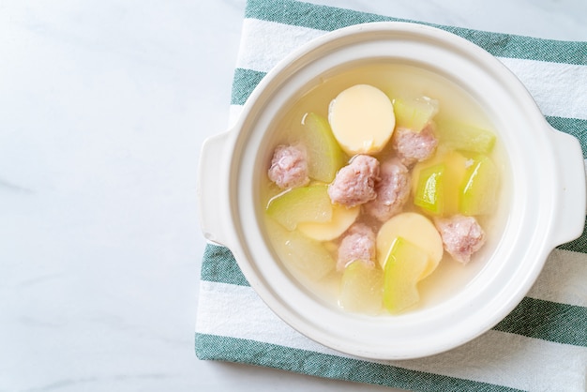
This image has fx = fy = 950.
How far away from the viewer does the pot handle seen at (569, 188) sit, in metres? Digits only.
0.516
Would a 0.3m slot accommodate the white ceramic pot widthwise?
yep
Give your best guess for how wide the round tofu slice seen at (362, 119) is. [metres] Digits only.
0.037
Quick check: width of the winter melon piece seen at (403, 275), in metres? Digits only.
0.021
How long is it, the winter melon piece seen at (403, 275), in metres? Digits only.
0.041
